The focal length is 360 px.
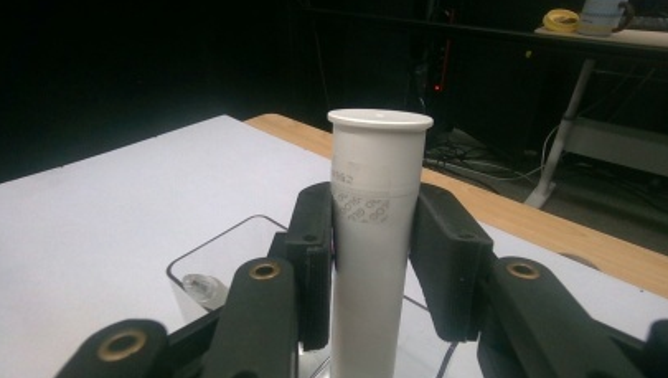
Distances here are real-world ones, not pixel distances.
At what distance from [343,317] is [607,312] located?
0.963 feet

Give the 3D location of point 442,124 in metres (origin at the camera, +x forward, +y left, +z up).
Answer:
(2.070, -0.629, 0.372)

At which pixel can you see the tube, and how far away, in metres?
(378,207), 0.077 metres

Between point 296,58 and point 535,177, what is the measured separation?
52.29 inches

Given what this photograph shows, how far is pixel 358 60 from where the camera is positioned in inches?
64.76

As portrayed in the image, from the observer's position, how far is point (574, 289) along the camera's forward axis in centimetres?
29.8

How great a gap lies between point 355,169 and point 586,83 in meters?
1.600

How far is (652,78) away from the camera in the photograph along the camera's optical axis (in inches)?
54.94

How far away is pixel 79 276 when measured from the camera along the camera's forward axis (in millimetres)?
306

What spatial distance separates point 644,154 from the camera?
1346 mm

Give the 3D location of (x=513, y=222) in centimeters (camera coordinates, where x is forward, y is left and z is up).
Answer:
(40.3, -20.3, -3.7)

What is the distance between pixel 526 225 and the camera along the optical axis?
1.304ft

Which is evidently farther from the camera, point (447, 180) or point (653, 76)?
point (653, 76)

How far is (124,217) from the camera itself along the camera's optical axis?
0.379 m

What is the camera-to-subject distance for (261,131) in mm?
575

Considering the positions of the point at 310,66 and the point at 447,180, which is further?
the point at 310,66

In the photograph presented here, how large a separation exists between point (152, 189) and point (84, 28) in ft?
1.539

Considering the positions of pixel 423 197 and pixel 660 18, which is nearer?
pixel 423 197
